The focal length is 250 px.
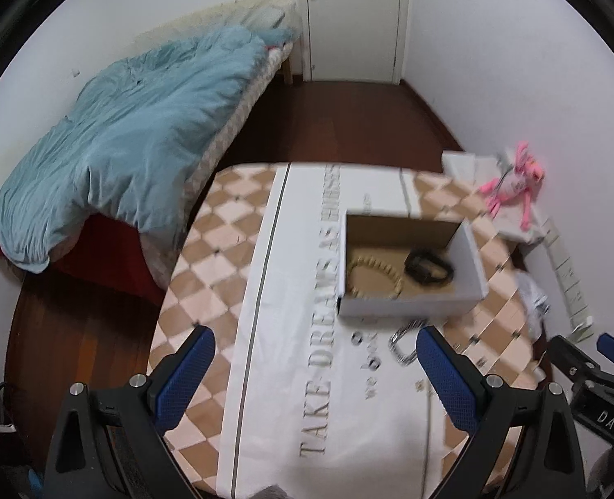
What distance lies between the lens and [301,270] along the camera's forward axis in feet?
1.147

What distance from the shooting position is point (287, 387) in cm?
26.0

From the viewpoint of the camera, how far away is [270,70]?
104.3 centimetres

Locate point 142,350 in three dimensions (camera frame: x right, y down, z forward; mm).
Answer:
(-586, 352, 702)

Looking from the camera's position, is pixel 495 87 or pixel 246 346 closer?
pixel 246 346

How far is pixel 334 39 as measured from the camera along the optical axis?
160.6 centimetres

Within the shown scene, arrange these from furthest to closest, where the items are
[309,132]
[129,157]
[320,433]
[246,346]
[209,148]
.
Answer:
[309,132]
[209,148]
[129,157]
[246,346]
[320,433]

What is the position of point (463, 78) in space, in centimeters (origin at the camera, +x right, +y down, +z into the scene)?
(85.2, -95.7, 94.3)

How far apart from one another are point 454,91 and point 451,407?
5.420ft

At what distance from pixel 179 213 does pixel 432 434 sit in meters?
0.559

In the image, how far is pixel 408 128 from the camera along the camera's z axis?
1405 millimetres

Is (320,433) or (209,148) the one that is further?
(209,148)

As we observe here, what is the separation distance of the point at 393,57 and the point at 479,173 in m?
1.684

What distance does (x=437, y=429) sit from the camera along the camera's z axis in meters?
0.212

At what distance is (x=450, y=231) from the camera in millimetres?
319

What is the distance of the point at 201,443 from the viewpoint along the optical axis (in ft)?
0.711

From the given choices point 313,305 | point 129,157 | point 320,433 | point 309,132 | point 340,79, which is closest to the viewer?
point 320,433

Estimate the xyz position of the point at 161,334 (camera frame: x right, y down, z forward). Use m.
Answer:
(-0.207, 0.119, 0.299)

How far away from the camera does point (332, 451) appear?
8.38 inches

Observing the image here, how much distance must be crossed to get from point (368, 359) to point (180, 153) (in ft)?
1.561

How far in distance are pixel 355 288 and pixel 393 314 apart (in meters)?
0.063

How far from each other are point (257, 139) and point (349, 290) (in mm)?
1296

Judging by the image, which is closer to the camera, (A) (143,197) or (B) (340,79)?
(A) (143,197)
